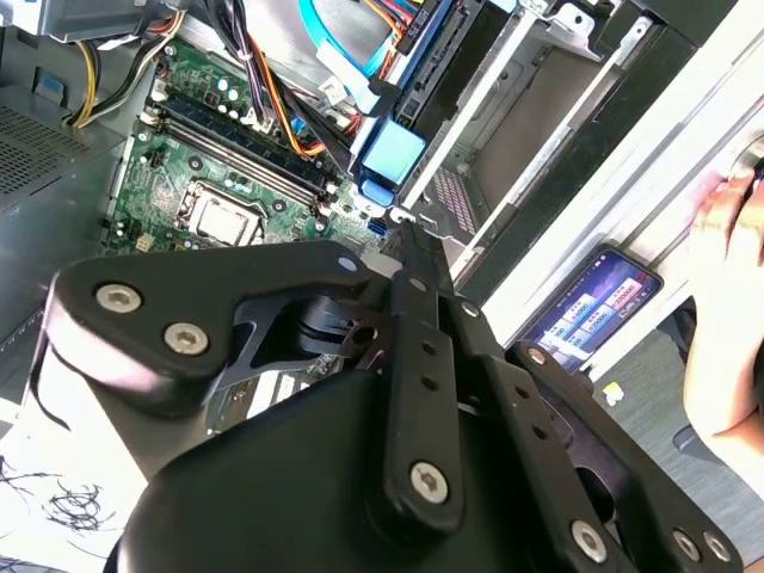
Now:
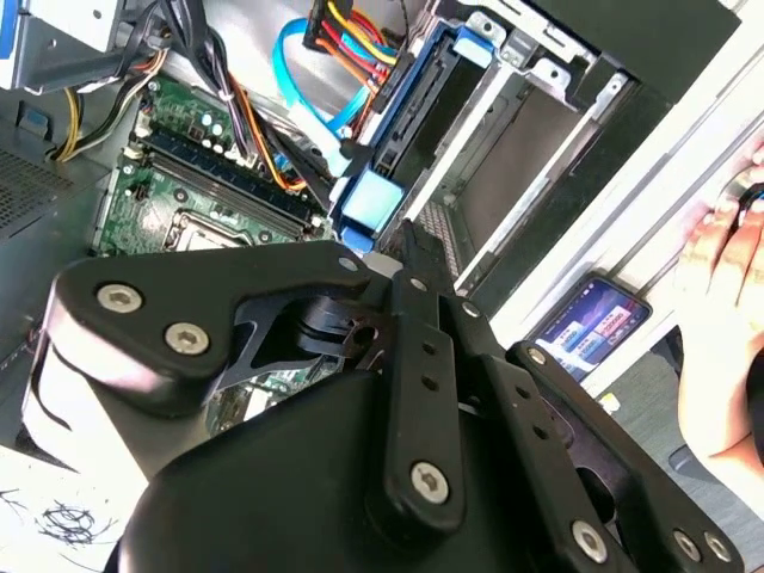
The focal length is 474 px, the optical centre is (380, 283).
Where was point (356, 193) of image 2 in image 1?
[377, 145]
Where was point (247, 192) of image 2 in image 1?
[262, 158]
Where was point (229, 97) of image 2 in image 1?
[248, 57]
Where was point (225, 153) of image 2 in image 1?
[240, 119]
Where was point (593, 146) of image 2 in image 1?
[616, 92]
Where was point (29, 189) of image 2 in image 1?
[47, 151]
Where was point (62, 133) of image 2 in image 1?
[78, 98]
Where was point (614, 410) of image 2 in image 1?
[617, 399]
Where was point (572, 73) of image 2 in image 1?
[596, 18]
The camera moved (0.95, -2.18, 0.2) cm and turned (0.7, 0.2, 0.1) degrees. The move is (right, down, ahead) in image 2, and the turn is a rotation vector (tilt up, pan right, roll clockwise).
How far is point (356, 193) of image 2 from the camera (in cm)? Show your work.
In image 1: (377, 145)
Lens distortion: small
With the camera's turn undone = (377, 145) rotated by (-0.7, -0.2, -0.1) degrees = (375, 151)
Disparity in y = 151 - 193 = -42 px
Pixels from centre = 151 - 283 = -132 px
Depth = (focal length * move down - pixels from centre * move ahead) / disparity = (474 * (-2.18) - (-132) * 0.2) / (-42) = (-1033.32 - (-26.4)) / (-42) = -1006.92 / (-42) = 24.0 cm
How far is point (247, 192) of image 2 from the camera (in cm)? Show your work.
In image 1: (262, 158)
Lens distortion: small
With the camera's turn undone = (262, 158) rotated by (-0.7, -0.2, -0.1) degrees = (260, 164)
Disparity in y = 164 - 192 = -28 px
Pixels from centre = 164 - 283 = -119 px
Depth = (focal length * move down - pixels from centre * move ahead) / disparity = (474 * (-2.18) - (-119) * 0.2) / (-28) = (-1033.32 - (-23.8)) / (-28) = -1009.52 / (-28) = 36.1 cm
